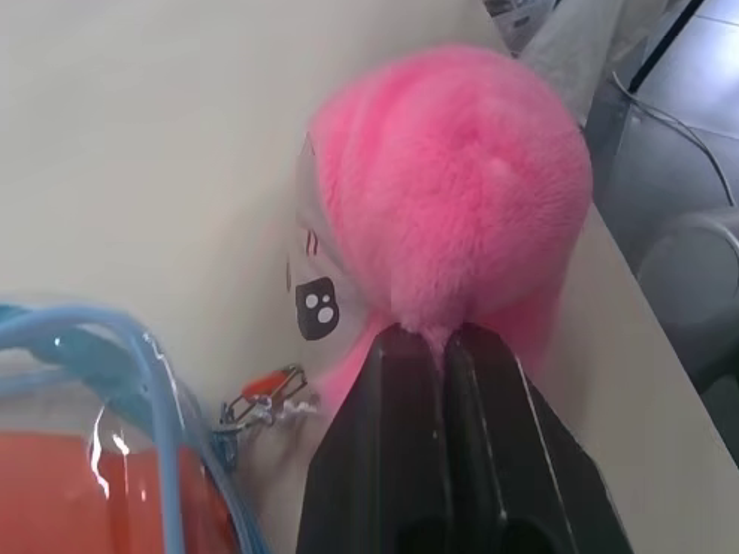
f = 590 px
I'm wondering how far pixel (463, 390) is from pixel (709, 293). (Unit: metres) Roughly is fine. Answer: around 0.30 m
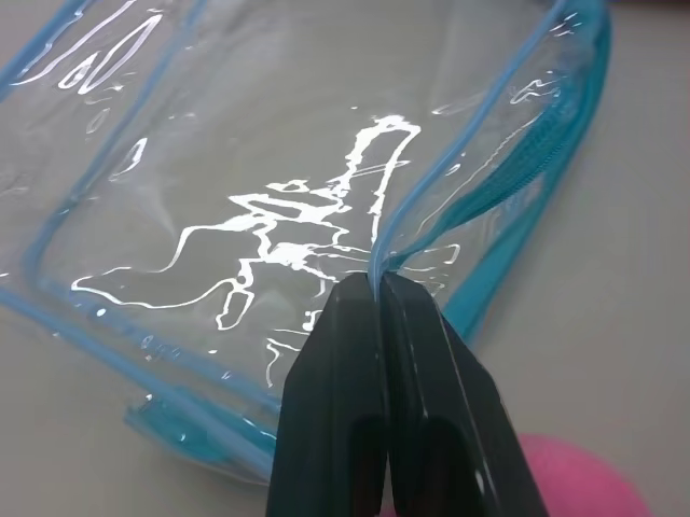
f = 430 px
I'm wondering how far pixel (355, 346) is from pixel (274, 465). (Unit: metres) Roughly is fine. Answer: around 0.02 m
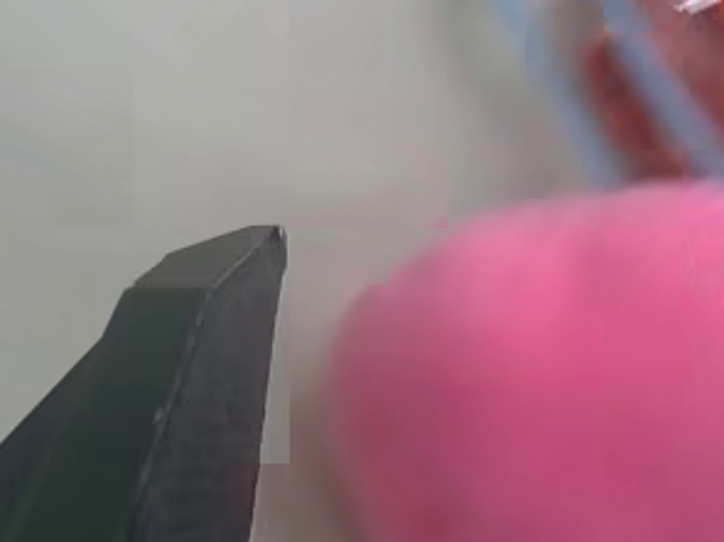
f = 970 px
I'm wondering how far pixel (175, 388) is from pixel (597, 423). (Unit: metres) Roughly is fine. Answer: around 0.09 m
